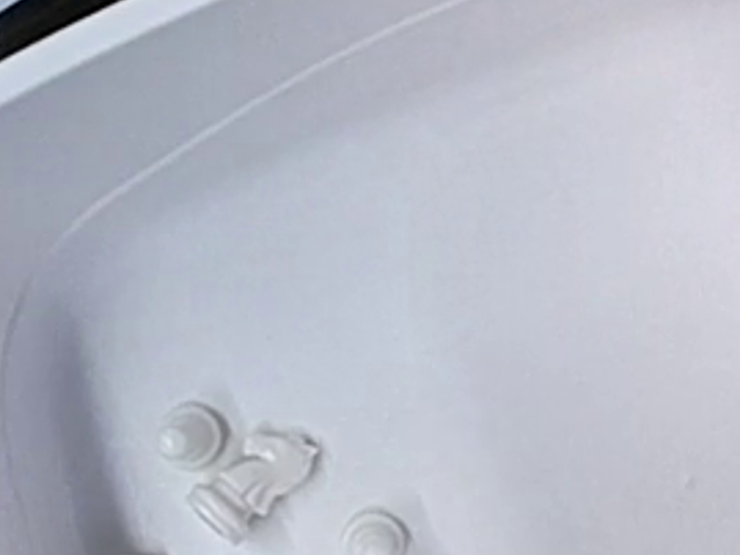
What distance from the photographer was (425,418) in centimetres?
23.0

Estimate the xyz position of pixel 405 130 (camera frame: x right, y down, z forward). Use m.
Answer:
(0.009, -0.037, 0.236)

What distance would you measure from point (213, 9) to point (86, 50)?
0.024m

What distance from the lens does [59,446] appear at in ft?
0.715

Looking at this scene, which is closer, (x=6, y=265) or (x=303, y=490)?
(x=6, y=265)

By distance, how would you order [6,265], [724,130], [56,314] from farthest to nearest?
[724,130], [56,314], [6,265]

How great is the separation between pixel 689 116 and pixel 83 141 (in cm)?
15.9

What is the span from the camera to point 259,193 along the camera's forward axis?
231mm

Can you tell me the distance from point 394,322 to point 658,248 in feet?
0.239

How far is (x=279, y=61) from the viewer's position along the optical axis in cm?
19.3

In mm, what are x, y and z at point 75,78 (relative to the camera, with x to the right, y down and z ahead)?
(-53, -36, 160)

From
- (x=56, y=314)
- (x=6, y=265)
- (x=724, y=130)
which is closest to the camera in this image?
(x=6, y=265)

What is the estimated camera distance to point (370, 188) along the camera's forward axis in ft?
0.774

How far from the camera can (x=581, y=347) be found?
0.770 feet

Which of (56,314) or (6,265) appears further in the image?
(56,314)

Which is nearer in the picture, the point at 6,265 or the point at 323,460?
the point at 6,265

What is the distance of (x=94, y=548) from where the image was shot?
217mm

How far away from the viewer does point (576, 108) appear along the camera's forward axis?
24.2 cm

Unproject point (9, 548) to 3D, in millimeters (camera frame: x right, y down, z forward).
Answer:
(-80, 62, 194)

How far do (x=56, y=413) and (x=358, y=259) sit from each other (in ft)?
0.277

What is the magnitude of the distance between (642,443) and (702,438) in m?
0.017

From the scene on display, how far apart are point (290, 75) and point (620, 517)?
0.137 m

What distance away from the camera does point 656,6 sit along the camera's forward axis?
238 mm
